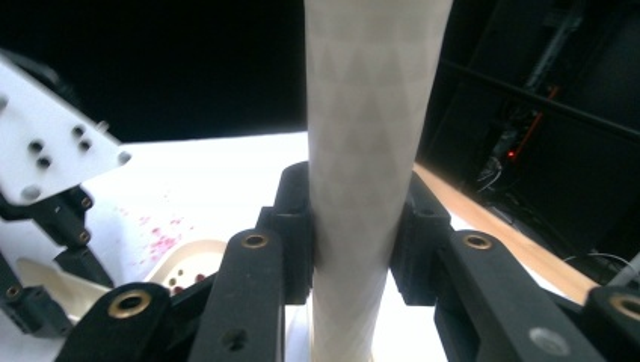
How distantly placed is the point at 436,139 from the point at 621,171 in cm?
73.1

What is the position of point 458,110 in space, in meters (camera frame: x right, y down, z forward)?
(0.565, -0.285, 1.333)

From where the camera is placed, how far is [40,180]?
135mm

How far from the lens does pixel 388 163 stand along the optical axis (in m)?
0.07

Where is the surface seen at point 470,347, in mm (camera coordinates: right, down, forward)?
(29, 33, 64)

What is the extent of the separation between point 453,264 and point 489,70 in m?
1.48

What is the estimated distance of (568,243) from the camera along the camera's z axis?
151.4cm

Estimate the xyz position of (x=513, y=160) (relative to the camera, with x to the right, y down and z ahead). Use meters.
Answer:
(1.063, -0.110, 1.783)

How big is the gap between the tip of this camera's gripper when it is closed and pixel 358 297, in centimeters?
3.4

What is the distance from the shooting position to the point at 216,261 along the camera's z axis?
0.27m

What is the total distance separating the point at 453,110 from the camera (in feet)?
4.37

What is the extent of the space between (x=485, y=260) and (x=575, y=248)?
6.021 ft

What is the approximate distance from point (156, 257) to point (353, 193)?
24.8 centimetres

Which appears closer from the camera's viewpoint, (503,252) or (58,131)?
(503,252)

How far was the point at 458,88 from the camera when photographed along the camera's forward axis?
1277 mm

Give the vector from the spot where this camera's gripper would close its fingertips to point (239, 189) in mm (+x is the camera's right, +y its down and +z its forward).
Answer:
(-100, 3, 260)

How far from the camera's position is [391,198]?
0.245 ft

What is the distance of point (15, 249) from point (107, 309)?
0.883 ft

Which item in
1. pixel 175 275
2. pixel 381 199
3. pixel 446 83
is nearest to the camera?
pixel 381 199

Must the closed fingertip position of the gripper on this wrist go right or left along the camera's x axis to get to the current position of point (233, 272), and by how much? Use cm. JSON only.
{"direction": "left", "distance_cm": 2.5}

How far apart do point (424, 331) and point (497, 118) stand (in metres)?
1.67

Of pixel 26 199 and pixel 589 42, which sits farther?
pixel 589 42

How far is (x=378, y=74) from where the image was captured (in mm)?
58

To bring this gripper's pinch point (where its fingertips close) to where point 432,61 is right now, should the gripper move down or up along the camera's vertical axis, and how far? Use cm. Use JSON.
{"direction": "up", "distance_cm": 2.9}

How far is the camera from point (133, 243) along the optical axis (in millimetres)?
273

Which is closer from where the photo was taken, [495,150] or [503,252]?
[503,252]

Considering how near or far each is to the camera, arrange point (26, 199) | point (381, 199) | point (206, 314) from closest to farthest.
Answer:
point (206, 314) < point (381, 199) < point (26, 199)
